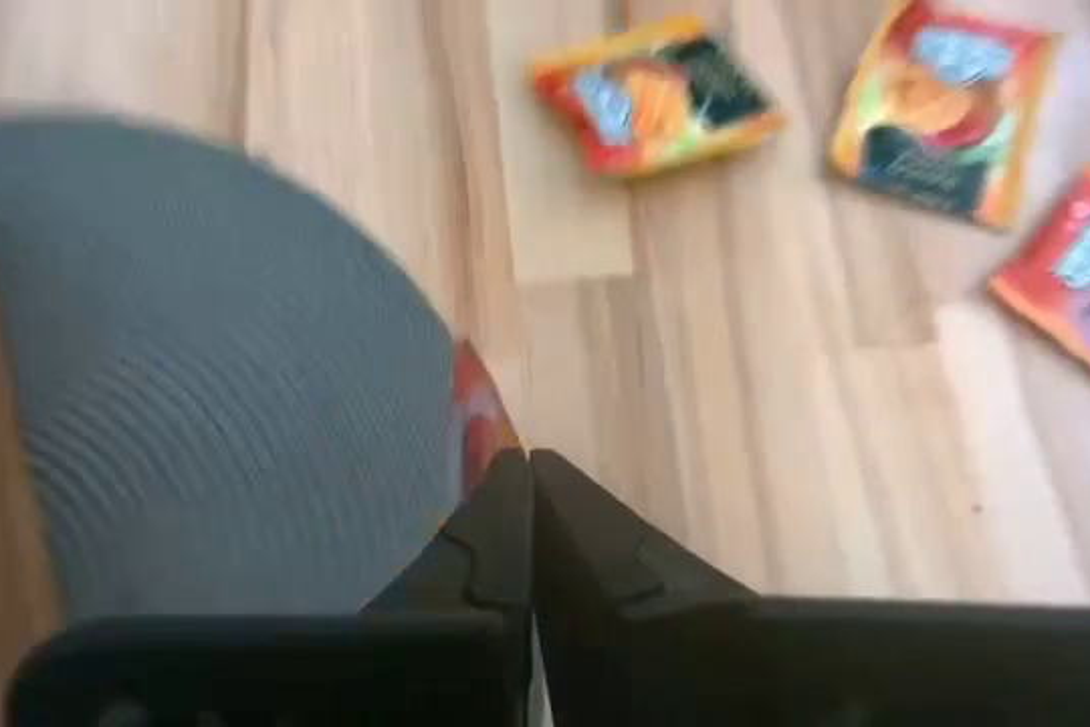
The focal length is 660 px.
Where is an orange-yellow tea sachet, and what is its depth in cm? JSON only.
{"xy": [951, 77], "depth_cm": 23.0}
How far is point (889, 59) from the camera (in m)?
0.234
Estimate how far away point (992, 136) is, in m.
0.230
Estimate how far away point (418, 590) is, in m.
0.061
